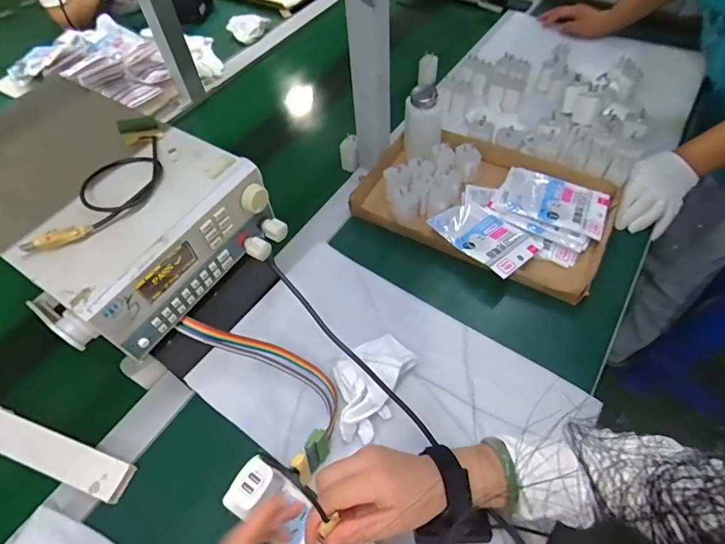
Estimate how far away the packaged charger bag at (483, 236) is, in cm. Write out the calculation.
Opposite edges: (444, 211), (525, 263)
Physical span: about 13.7 cm
Span in pixels = sqrt((525 - 444)^2 + (263 - 211)^2) = 96 px
Focal length: about 430 px
Depth = focal length * physical span / span in pixels = 430 * 13.7 / 96 = 61.4 cm
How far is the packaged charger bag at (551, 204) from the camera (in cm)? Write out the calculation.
Opposite edges: (497, 189), (605, 223)
Physical span: about 16.7 cm
Span in pixels = sqrt((605 - 497)^2 + (223 - 189)^2) = 113 px
Depth = focal length * physical span / span in pixels = 430 * 16.7 / 113 = 63.5 cm
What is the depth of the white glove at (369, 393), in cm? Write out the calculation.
Opposite edges: (391, 335), (342, 440)
Physical span: about 13.5 cm
Span in pixels = sqrt((391 - 342)^2 + (440 - 335)^2) = 116 px
Depth = focal length * physical span / span in pixels = 430 * 13.5 / 116 = 50.0 cm
